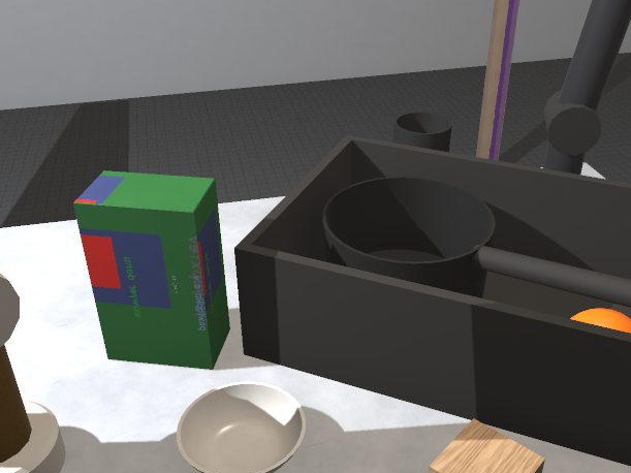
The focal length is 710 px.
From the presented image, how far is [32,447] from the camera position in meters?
0.54

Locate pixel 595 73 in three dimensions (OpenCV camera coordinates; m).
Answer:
(0.278, -0.162, 0.696)

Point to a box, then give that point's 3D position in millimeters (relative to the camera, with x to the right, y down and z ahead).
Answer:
(156, 266), at (-134, 26, 604)

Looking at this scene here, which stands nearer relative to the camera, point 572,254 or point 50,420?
point 50,420

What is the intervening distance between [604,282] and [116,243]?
0.40m

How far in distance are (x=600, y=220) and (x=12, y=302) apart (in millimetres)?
558

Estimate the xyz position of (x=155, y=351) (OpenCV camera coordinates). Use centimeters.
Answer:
(-14.6, 10.6, 65.6)

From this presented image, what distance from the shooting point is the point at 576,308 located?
0.72 meters

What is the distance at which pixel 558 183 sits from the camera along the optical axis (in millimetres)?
725

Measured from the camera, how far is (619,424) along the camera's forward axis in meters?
0.54

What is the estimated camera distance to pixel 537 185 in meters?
0.73

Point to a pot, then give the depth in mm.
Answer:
(448, 231), 777 mm

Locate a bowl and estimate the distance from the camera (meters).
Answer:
[241, 431], 0.588 meters

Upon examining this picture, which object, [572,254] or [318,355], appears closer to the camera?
[318,355]

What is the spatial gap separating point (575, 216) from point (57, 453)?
1.768 ft

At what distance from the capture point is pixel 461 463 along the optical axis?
1.598 ft

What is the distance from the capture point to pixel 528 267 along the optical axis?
1.999 feet

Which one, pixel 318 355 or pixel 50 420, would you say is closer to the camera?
pixel 50 420

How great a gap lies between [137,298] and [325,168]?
239 mm

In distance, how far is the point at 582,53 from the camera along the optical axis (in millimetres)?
694
